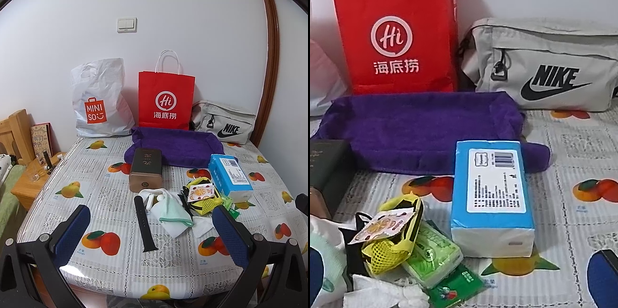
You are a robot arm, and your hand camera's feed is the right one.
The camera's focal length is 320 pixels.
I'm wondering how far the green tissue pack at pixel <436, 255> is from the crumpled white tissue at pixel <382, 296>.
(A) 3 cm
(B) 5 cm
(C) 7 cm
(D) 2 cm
C
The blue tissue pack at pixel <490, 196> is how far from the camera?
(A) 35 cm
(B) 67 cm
A
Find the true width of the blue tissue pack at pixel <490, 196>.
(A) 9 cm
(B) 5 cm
A
